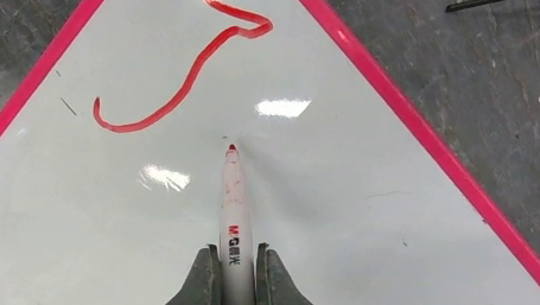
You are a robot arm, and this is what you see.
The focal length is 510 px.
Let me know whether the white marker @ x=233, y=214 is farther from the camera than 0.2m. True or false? false
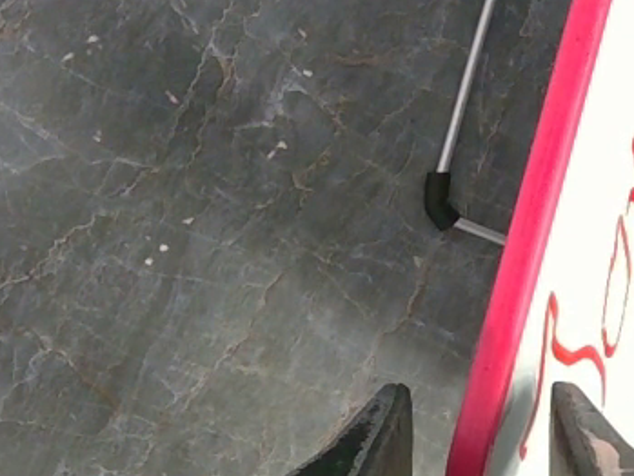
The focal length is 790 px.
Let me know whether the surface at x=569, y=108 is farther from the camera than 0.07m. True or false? true
